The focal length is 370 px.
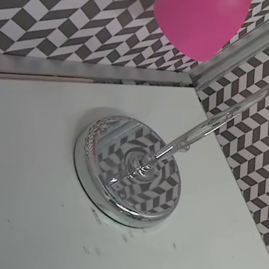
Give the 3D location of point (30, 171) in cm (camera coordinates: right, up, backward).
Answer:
(-10.2, -4.0, -49.9)

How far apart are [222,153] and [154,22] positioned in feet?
1.095

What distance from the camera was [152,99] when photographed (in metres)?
0.696

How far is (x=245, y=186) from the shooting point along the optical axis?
775 millimetres

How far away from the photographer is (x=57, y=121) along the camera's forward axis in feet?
1.815

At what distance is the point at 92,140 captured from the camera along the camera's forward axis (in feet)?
1.840

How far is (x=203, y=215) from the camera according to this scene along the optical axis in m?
0.667

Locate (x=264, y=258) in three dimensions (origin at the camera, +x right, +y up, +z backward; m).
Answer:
(0.256, -0.245, -0.740)

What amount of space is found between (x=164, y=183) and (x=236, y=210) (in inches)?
8.53

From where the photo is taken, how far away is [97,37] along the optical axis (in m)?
0.557

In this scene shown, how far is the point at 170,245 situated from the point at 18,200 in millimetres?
213

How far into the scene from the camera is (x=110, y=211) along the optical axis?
540mm

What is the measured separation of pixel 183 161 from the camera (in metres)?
0.689

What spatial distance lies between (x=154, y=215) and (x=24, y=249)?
173 mm

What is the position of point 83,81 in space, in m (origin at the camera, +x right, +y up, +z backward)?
(-0.061, 0.068, -0.607)

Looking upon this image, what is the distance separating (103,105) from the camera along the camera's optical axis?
0.615 meters
